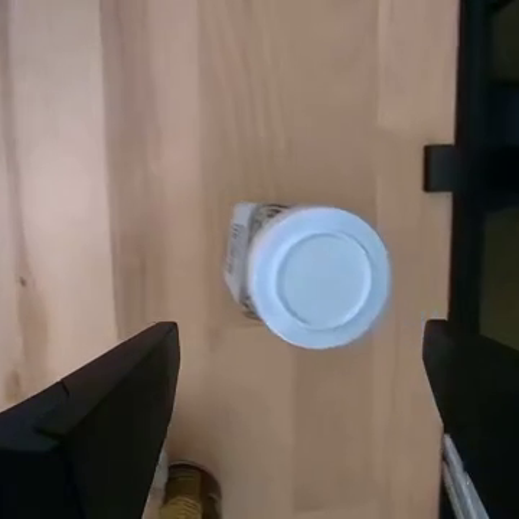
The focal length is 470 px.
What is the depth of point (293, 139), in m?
0.24
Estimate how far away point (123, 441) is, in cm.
7.9
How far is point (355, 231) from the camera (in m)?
0.14
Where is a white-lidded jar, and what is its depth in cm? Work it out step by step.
Position in the image: (307, 261)
Edges: (304, 346), (311, 206)
Span in the image = sqrt((311 - 304)^2 + (346 - 206)^2) = 140 px
Real span ≈ 4.3 cm
Depth = focal length * real span / span in the image = 470 * 4.3 / 140 = 14.4 cm
